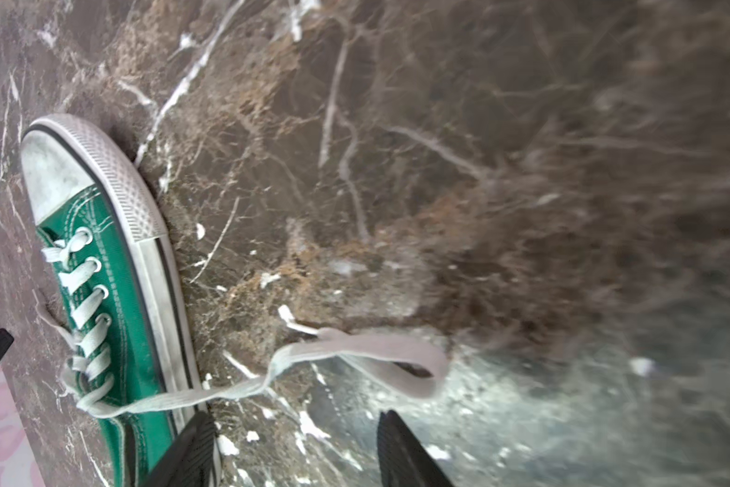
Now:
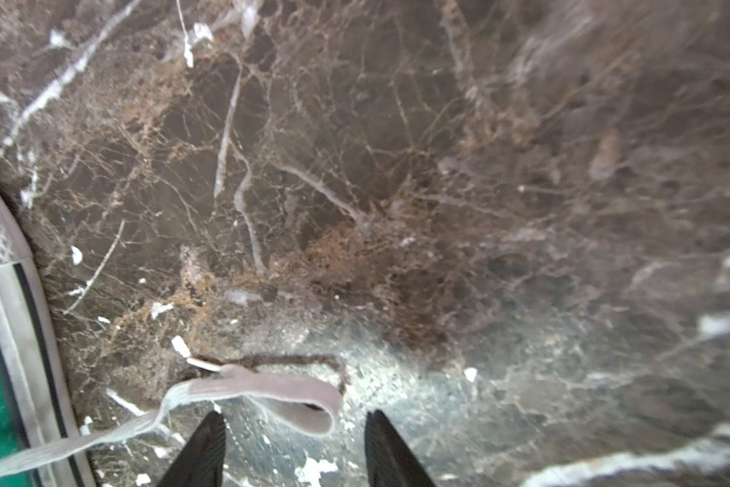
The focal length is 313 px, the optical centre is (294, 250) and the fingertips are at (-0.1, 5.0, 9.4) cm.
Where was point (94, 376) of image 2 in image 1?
[213, 338]
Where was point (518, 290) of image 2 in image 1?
[727, 256]
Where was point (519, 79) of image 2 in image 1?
out of view
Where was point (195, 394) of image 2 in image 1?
[295, 355]
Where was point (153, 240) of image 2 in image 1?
[262, 214]
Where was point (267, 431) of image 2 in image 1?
[370, 406]
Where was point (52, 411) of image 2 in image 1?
[182, 365]
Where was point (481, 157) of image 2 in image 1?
[667, 79]
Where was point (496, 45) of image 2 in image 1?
out of view
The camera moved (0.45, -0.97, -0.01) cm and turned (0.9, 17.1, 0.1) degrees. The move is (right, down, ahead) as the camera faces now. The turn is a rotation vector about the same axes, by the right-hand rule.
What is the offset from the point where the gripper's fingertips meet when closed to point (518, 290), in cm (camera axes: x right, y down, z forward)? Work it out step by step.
In image 1: (727, 256)
Lens distortion: small
Without the rotation = (727, 256) rotated by (-0.9, -17.1, -0.1) degrees = (530, 258)
Parallax in y = 258 − 290 = -32 px
Pixels from centre = 258 − 250 = 8 px
Depth = (focal length × move down − pixels from centre × move ahead) / parallax = (313 × (-0.97) − 8 × (-0.01)) / (-32) = (-303.61 − (-0.08)) / (-32) = -303.53 / (-32) = 9.5 cm
Right of the camera = (x − centre x) × depth / focal length = (518 − 294) × 9.5 / 313 = 6.8 cm
Down from the camera = (y − centre y) × depth / focal length = (290 − 250) × 9.5 / 313 = 1.2 cm
From the fingertips = (right, down, depth) − fingertips = (6.8, 1.2, 9.5) − (-0.1, 5.0, 9.4) = (6.9, -3.8, 0.1) cm
Would closing now pinch that exact spot? no
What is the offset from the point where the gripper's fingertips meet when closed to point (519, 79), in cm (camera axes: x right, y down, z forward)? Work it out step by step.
In image 1: out of view, so can't triangulate
Depth ≈ 9.2 cm
Right of the camera ≈ 6.7 cm
Down from the camera ≈ -4.8 cm
From the fingertips = (right, down, depth) − fingertips = (6.7, -4.8, 9.2) − (-0.1, 5.0, 9.4) = (6.8, -9.8, -0.2) cm
Would closing now pinch that exact spot? no
